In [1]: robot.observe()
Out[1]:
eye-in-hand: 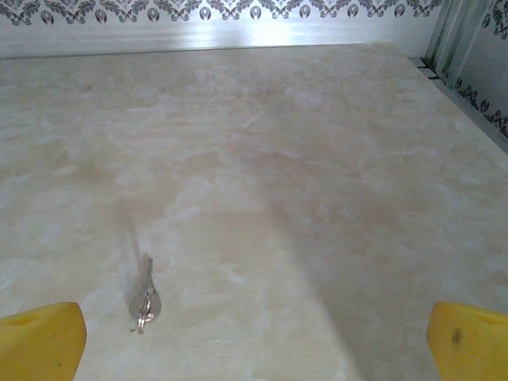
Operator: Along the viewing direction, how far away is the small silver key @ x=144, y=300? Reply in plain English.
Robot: The distance between the camera and the small silver key @ x=144, y=300 comes out to 0.192 metres.
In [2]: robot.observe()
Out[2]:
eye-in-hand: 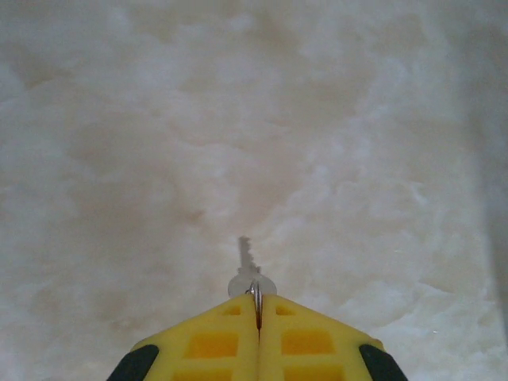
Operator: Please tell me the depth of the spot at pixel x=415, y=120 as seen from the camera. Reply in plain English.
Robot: The camera sees the spot at pixel x=415, y=120 at a depth of 0.201 metres.
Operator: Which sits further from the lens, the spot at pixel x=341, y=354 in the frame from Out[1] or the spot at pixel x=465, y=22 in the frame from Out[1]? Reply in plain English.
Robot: Of the spot at pixel x=465, y=22 in the frame from Out[1] and the spot at pixel x=341, y=354 in the frame from Out[1], the more remote from the camera is the spot at pixel x=465, y=22 in the frame from Out[1].
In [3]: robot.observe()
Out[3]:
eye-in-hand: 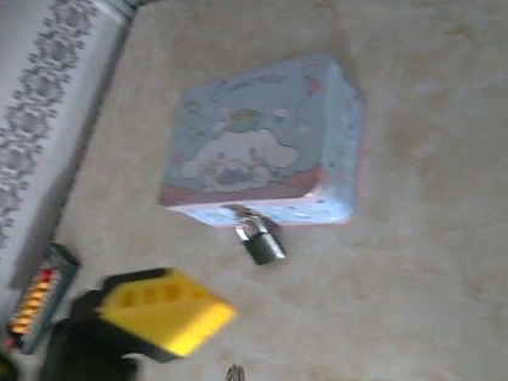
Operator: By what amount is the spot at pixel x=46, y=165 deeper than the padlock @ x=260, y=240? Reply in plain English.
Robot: Subtracting the depth of the padlock @ x=260, y=240 from that of the spot at pixel x=46, y=165 gives 0.301 metres.
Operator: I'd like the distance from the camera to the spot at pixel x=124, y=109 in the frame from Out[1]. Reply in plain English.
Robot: The estimated depth of the spot at pixel x=124, y=109 in the frame from Out[1] from the camera is 0.332 metres.
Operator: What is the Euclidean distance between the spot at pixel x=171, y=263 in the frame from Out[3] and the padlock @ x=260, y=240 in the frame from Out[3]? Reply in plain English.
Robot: The distance from the spot at pixel x=171, y=263 in the frame from Out[3] to the padlock @ x=260, y=240 in the frame from Out[3] is 0.139 metres.
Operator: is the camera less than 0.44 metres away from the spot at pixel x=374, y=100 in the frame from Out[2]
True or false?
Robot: True
